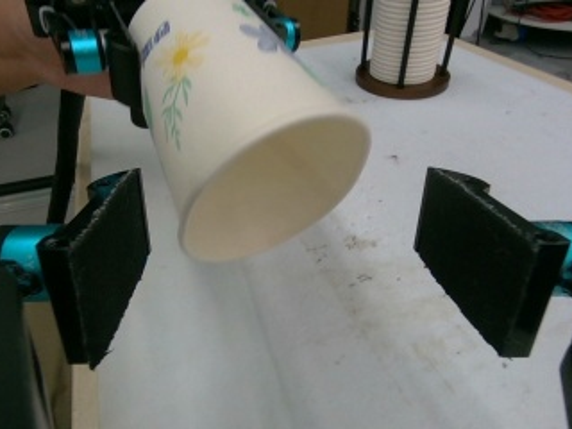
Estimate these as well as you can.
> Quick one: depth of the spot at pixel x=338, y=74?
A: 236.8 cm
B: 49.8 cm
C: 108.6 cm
B
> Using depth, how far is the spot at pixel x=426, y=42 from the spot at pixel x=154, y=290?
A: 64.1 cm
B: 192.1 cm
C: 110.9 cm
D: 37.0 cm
D
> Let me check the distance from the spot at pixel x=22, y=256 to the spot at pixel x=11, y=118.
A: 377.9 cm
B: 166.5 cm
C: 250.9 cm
C
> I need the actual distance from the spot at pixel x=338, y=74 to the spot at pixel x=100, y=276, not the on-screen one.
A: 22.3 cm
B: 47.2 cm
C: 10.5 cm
B
